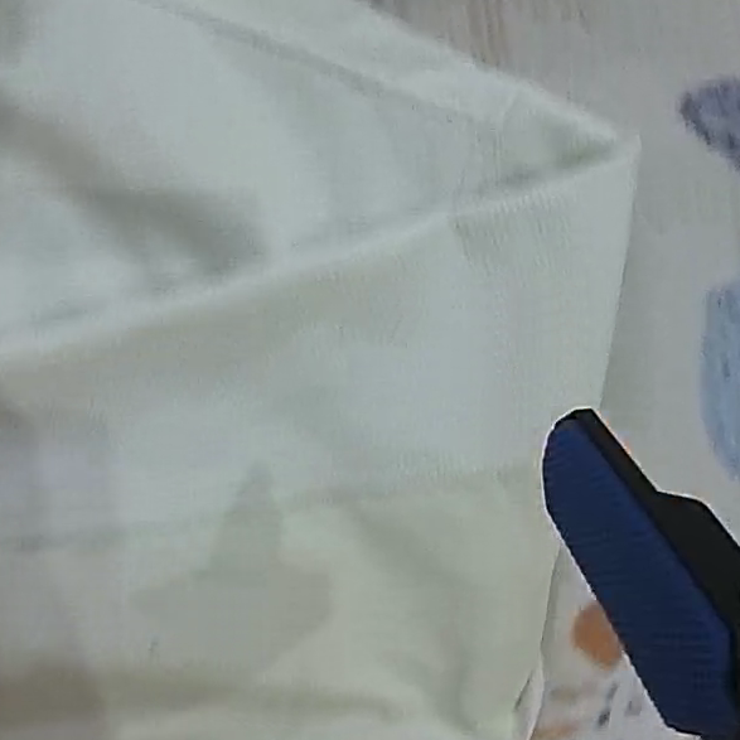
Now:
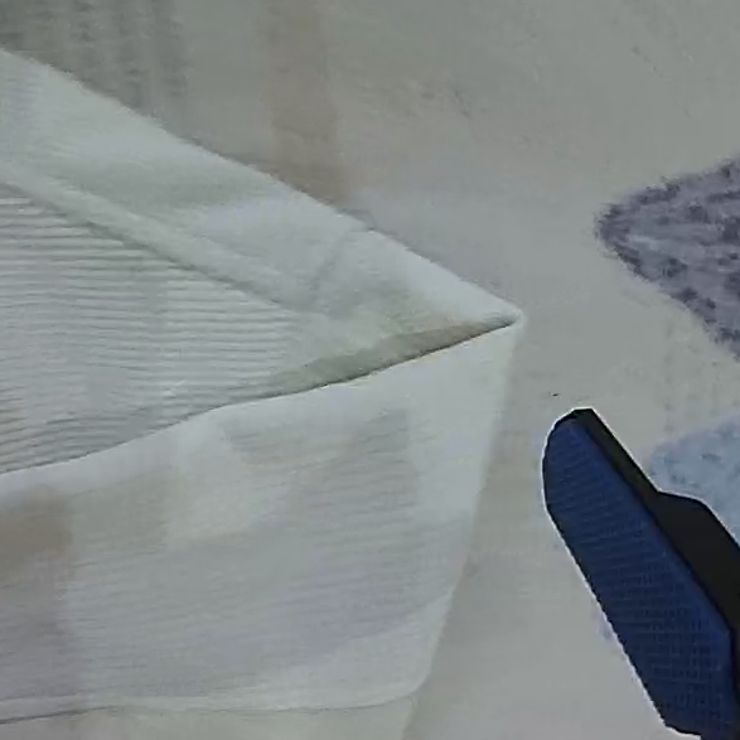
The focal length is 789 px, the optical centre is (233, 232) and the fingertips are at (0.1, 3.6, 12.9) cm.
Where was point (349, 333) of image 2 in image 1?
[527, 156]
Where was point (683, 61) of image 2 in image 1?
[726, 2]
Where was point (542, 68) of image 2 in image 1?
[635, 0]
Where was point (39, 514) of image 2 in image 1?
[291, 302]
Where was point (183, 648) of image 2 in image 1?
[395, 426]
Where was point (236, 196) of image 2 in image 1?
[446, 62]
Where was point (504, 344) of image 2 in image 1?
[633, 167]
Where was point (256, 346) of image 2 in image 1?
[462, 164]
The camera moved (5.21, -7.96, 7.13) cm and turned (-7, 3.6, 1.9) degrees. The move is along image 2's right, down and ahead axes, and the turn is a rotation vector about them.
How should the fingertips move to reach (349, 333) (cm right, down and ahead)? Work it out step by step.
Match in image 1: (527, 156)
Lens distortion: large, but it has little effect on this depth
Without the rotation = (527, 156) rotated by (7, -3.6, -1.9) degrees = (473, 51)
Parallax in y = 51 - 333 = -282 px
Pixels from centre = 51 - 232 = -181 px
Depth = (focal length * move down - pixels from centre * move ahead) / parallax = (789 * (-7.96) - (-181) * 7.13) / (-282) = (-6280.44 - (-1290.53)) / (-282) = -4989.91 / (-282) = 17.7 cm
Right of the camera = (x - centre x) * depth / focal length = (349 - 233) * 17.7 / 789 = 2.6 cm
Down from the camera = (y - centre y) * depth / focal length = (333 - 232) * 17.7 / 789 = 2.3 cm
Offset = (right, down, depth) - fingertips = (2.6, 2.3, 17.7) - (0.1, 3.6, 12.9) = (2.5, -1.3, 4.8) cm
Between the fingers? no
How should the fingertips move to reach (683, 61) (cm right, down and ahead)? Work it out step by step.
Match in image 1: (726, 2)
Lens distortion: too large to triangulate
Depth ~ 17.4 cm
Right of the camera ~ 11.5 cm
Down from the camera ~ -4.4 cm
Offset = (right, down, depth) - fingertips = (11.5, -4.4, 17.4) - (0.1, 3.6, 12.9) = (11.4, -8.0, 4.5) cm
Between the fingers? no
